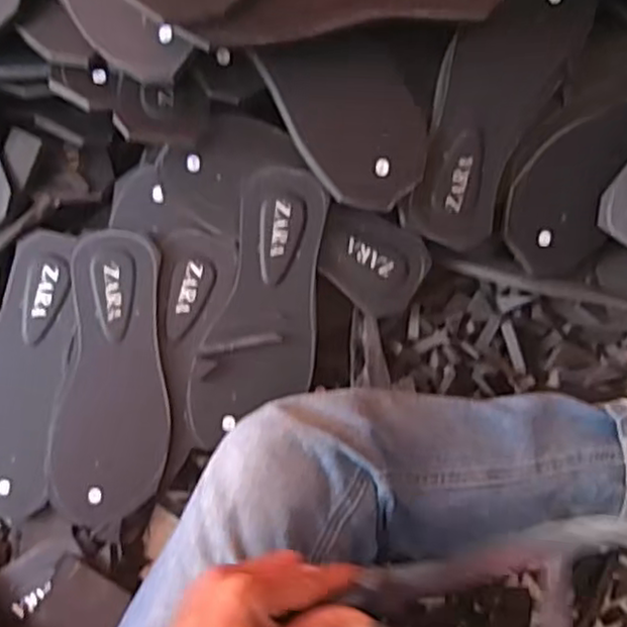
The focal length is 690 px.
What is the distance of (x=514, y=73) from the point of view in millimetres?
613

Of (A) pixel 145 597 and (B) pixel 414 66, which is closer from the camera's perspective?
(A) pixel 145 597

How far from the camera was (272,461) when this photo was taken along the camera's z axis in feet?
1.459

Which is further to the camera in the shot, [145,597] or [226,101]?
[226,101]

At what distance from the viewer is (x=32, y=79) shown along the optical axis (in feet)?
2.011

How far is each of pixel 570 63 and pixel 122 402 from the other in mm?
480

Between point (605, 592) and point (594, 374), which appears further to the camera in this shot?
point (594, 374)

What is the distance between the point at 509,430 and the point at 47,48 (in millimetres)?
486

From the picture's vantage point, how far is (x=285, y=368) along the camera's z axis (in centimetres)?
59.7

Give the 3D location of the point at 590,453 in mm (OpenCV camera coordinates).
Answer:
(213, 111, 545)

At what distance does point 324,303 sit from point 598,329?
0.825ft

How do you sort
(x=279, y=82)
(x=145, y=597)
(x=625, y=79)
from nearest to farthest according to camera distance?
(x=145, y=597) → (x=279, y=82) → (x=625, y=79)

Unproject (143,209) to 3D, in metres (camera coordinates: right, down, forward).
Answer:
(-0.153, -0.091, 0.609)

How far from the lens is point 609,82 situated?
2.109ft

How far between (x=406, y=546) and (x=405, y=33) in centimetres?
40.7

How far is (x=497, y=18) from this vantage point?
614 millimetres

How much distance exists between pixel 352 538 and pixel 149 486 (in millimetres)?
206

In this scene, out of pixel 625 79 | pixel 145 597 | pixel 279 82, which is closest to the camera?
pixel 145 597

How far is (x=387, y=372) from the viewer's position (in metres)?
0.623

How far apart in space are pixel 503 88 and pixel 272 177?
0.699 ft

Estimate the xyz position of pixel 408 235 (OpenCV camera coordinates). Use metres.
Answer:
(0.080, -0.066, 0.611)

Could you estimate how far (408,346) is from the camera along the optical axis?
642mm

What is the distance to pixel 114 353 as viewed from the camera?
0.584 m
